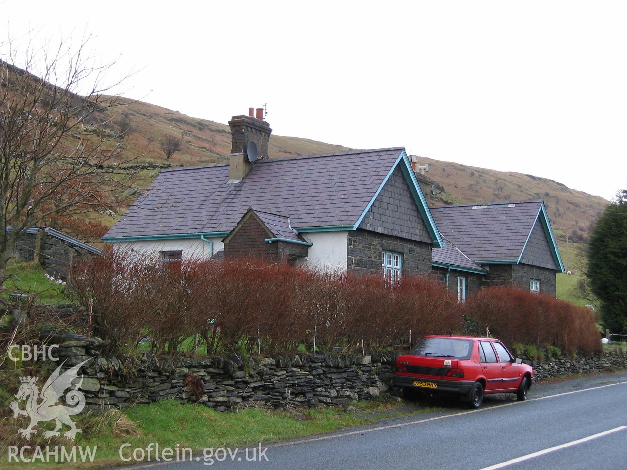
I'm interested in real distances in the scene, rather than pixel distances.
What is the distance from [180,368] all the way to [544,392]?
43.3 feet

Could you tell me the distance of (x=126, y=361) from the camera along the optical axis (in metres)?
10.2

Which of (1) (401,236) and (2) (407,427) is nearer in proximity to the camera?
(2) (407,427)

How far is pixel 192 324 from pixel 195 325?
0.26ft

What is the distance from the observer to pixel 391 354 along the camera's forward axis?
16641 mm

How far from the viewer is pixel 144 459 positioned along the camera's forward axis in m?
8.96

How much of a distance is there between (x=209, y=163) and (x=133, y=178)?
64.6m

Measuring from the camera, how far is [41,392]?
906 centimetres

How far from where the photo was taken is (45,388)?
9.13 meters

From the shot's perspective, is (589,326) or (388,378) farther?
(589,326)

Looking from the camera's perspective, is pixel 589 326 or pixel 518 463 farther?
pixel 589 326

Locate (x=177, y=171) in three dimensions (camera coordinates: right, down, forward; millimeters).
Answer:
(-5996, -2814, 29156)

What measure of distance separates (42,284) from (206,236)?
6010 mm

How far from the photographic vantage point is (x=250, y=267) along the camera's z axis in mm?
13047

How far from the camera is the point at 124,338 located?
10352 millimetres

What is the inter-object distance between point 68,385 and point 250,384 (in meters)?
3.87

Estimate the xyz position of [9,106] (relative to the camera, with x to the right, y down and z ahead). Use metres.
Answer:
(-4.60, -1.94, 10.00)

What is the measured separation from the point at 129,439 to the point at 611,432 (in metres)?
8.88

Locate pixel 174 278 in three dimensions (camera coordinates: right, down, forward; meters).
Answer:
(-2.36, 0.73, 11.20)

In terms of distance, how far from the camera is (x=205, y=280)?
1167 centimetres

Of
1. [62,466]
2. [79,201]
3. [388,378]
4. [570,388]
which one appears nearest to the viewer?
[62,466]

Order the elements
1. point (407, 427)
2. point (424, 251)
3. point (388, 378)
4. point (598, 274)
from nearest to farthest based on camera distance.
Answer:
point (407, 427), point (388, 378), point (424, 251), point (598, 274)

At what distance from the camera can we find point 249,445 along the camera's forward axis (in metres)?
10.3
